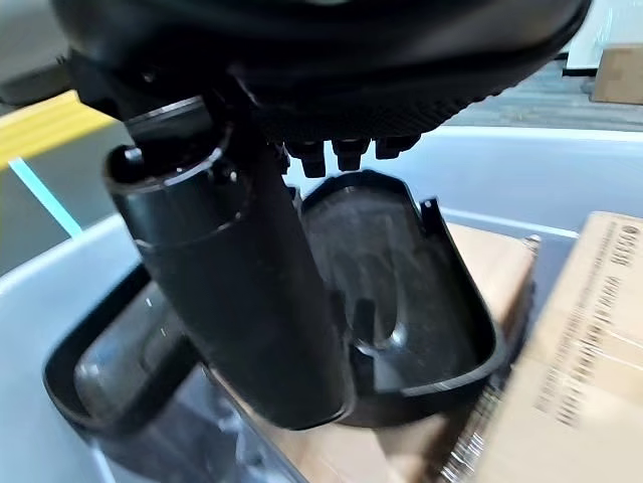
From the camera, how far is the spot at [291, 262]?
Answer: 0.063 m
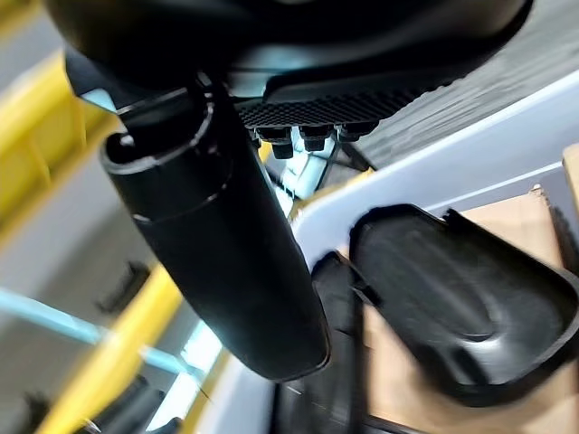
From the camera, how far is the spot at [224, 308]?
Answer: 0.067 m
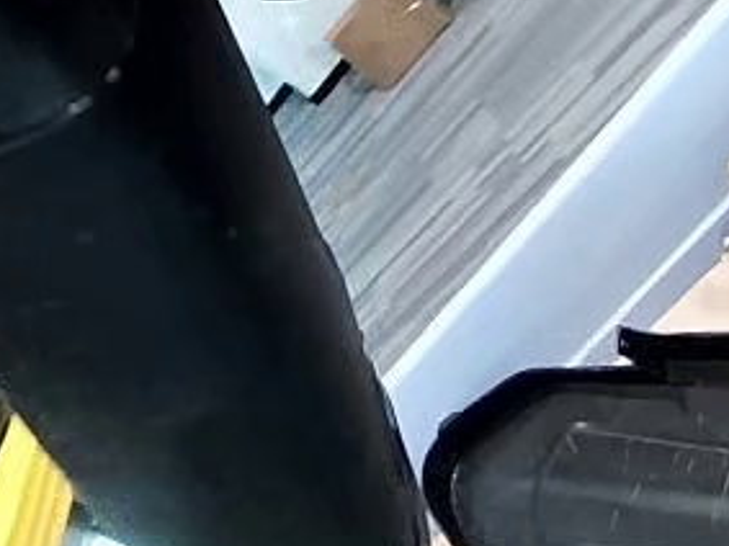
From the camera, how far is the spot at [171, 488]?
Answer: 0.067 m
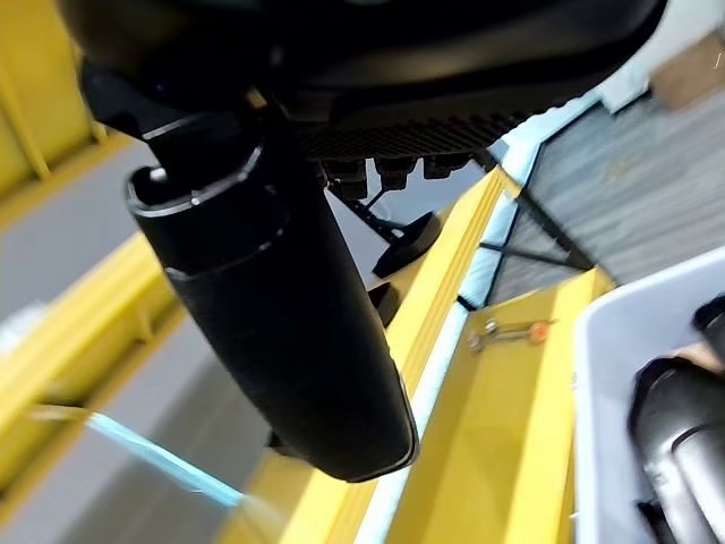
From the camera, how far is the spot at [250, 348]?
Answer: 0.060 m
